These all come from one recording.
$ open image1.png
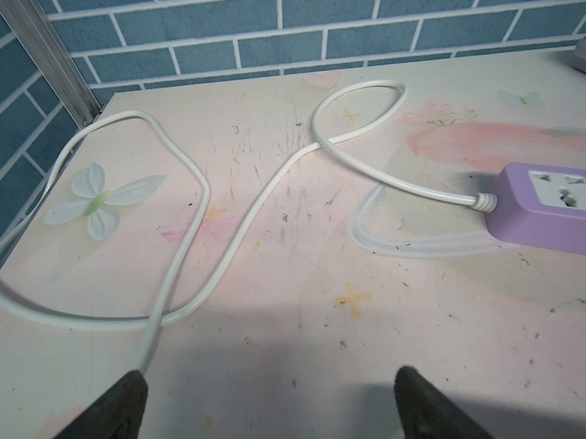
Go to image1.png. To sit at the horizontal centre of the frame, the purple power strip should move left.
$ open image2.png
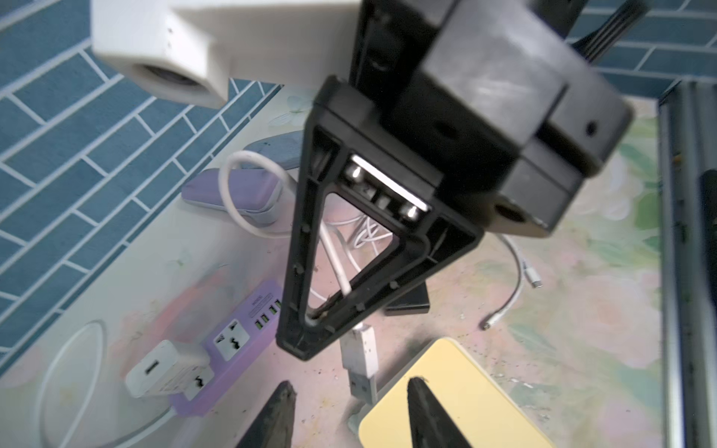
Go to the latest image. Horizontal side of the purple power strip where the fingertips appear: right
